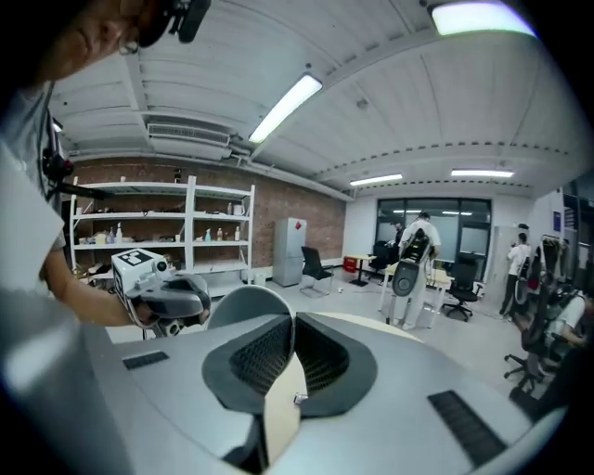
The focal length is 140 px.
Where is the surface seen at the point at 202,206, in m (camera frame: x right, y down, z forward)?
(-1.765, -0.742, 2.433)

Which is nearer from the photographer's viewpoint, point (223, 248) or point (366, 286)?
point (223, 248)

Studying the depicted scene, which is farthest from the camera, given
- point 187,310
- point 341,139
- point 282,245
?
point 282,245

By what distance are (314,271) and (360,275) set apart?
5.565 ft

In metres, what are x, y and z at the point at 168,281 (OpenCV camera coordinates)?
(-0.196, 0.059, 0.174)

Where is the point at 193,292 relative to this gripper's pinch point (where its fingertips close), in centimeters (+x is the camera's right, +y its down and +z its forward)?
(-12.7, 1.3, 5.5)

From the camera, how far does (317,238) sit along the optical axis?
447.3cm

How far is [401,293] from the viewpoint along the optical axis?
152.2 centimetres

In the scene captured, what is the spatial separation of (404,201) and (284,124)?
4362 mm

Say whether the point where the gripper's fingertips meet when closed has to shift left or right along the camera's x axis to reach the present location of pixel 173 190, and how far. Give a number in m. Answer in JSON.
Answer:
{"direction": "left", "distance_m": 1.936}

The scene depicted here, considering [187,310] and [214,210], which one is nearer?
[187,310]

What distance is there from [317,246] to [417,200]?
11.741ft

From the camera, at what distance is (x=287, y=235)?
9.969 ft

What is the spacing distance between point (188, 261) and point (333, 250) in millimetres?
4459

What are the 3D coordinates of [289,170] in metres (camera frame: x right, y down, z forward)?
(-0.105, -2.089, 3.690)

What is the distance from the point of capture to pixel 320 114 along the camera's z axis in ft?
5.116

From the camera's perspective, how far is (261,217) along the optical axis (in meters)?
3.231

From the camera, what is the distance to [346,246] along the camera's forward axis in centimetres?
523.3

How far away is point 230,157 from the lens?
2.323 metres

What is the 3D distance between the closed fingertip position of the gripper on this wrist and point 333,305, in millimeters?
2673

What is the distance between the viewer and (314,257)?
262.4 cm

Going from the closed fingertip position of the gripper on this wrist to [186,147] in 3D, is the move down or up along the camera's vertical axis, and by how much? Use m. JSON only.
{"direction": "up", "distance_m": 1.636}

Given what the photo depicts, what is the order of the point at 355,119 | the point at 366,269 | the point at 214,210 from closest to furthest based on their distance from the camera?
the point at 355,119 < the point at 214,210 < the point at 366,269

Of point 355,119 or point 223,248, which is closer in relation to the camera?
point 355,119

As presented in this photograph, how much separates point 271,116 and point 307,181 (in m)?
2.260

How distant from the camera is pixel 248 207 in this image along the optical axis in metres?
2.691

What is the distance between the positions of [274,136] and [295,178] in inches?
55.07
